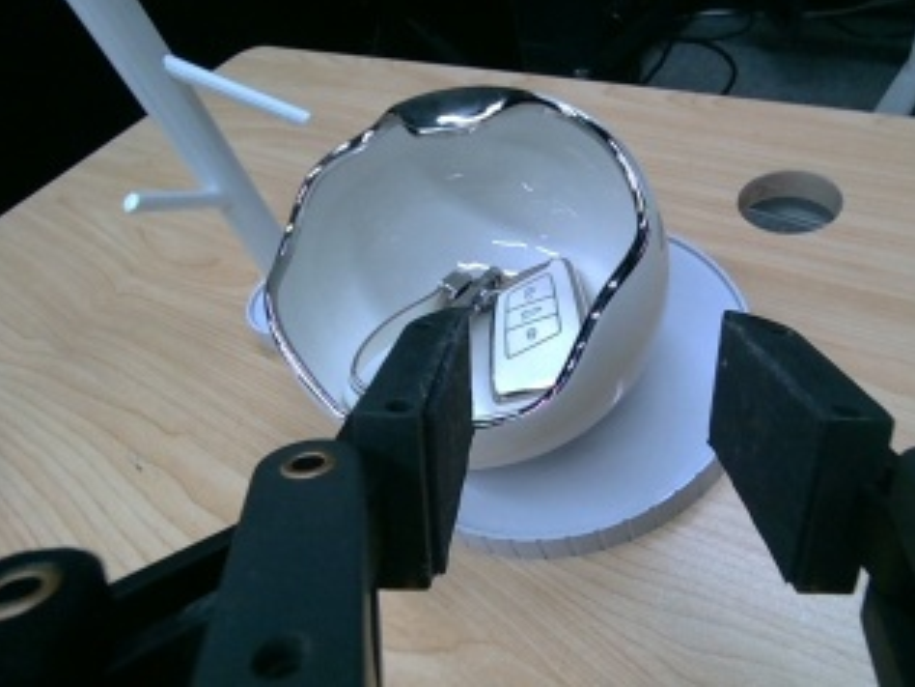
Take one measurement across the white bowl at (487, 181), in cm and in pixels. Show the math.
True size: about 13.6 cm
Edges: (296, 201), (654, 336)
Size in pixels = sqrt((654 - 296)^2 + (336 - 201)^2) = 383 px
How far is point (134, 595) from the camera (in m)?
0.062
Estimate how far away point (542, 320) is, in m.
0.244
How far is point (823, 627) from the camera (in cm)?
19.3
